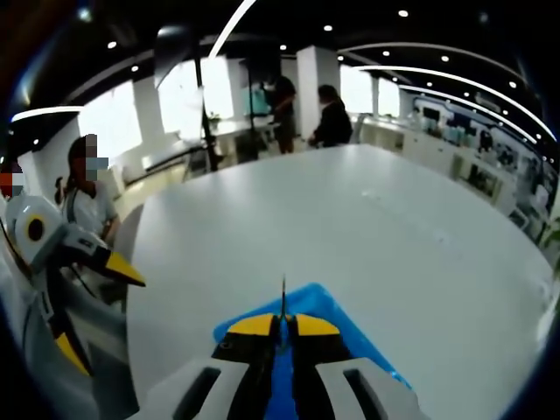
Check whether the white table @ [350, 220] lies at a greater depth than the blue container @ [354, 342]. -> Yes.
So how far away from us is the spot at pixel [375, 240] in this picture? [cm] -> 31.7 cm.
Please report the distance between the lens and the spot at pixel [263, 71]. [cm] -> 129.5 cm.
